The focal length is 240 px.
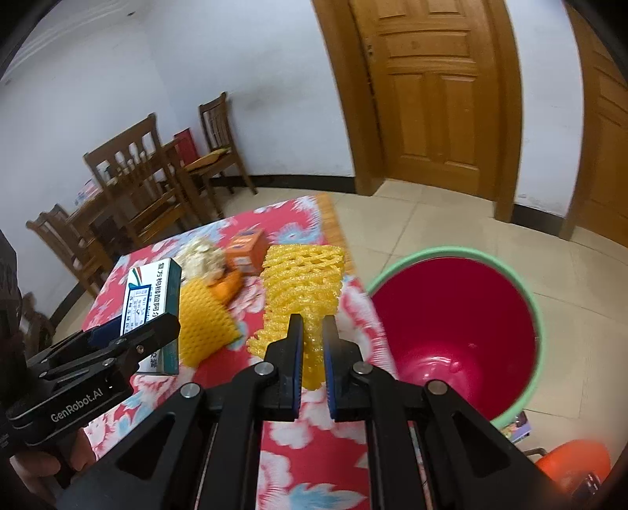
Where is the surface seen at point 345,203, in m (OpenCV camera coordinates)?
(0.214, -0.361, 1.500)

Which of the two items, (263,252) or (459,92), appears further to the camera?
(459,92)

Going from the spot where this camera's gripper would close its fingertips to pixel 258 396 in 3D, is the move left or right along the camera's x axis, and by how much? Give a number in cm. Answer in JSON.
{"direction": "left", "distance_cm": 1.8}

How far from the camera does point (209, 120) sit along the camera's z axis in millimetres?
1673

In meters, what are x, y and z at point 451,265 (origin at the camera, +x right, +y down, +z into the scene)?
(0.193, 0.008, 0.293)

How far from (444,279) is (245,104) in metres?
1.822

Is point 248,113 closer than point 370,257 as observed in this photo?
No

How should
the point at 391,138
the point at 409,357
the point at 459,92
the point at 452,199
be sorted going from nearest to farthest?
the point at 409,357, the point at 459,92, the point at 452,199, the point at 391,138

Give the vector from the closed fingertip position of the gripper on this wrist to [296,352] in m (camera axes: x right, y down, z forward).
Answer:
(-0.007, -0.001, -0.040)

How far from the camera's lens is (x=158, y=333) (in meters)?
0.127

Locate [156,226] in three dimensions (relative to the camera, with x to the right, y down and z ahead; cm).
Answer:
(-82.1, -17.7, 107.2)

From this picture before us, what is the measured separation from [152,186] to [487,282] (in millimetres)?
1346

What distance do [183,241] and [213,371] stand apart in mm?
335

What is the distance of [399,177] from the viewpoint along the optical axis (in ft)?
5.011

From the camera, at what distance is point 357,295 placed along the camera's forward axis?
25.2 centimetres

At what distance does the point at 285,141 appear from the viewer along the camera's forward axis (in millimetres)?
1570

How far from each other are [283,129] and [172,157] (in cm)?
77.8

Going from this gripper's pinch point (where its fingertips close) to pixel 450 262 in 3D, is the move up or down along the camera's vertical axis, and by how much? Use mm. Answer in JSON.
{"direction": "up", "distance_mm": 34}

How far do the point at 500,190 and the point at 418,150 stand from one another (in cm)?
59.4

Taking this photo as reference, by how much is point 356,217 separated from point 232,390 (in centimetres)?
135.9

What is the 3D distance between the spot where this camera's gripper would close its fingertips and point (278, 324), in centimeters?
2.1

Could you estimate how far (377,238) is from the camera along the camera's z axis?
1.181 meters

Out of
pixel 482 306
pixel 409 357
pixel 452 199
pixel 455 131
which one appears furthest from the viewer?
pixel 452 199

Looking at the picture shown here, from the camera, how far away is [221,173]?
205.7 cm

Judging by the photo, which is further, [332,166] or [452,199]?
[332,166]

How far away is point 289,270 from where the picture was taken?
14.2cm

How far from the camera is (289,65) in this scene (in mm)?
1114
